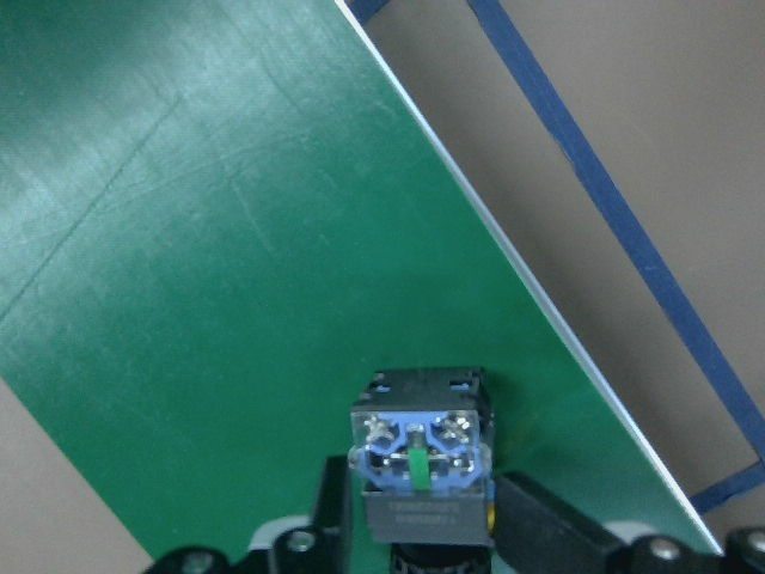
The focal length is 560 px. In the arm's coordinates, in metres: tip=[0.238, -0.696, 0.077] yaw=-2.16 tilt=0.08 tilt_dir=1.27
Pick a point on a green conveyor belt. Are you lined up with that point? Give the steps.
Green conveyor belt: pixel (240, 233)
Going straight down, the gripper lands at: (425, 487)
Error right in the image ≈ -0.051 m
Error up in the image ≈ 0.074 m
Image right, in the arm's axes = (cos(yaw), sin(yaw)) = (cos(-2.16), sin(-2.16)) = (-0.556, -0.831)
Image up, in the arm's axes = (-sin(yaw), cos(yaw)) = (0.831, -0.556)
Move = error right × image right + error up × image up = -0.051 × (-0.556, -0.831) + 0.074 × (0.831, -0.556) = (0.090, 0.001) m
New position = tip + move = (0.238, -0.696) + (0.090, 0.001) = (0.328, -0.695) m
Length of the move = √(0.090² + 0.001²) = 0.090 m
Lined up (within 0.02 m)? 0.090 ≥ 0.02, so no
